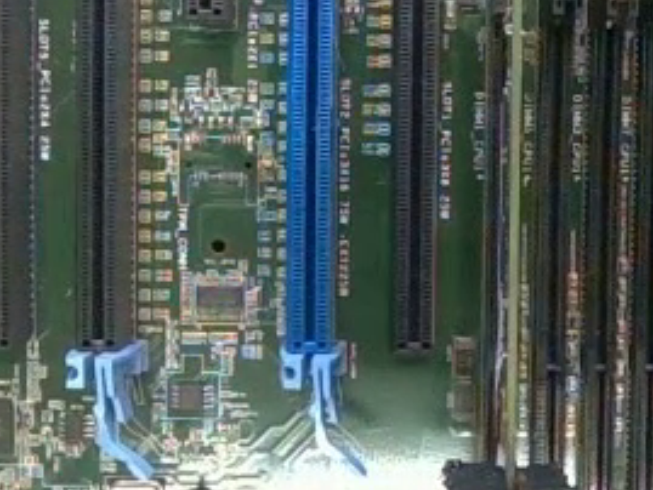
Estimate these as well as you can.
Estimate the distance between the camera and the spot at pixel (469, 355). (in metres) A rough figure will do.

0.20 metres

How far does the camera sit from the spot at pixel (367, 445)? (in metres) A rough figure will do.

0.20 metres

Guess how far the spot at pixel (443, 78) is from the lens. (in metres) A rough figure will do.

0.19 metres

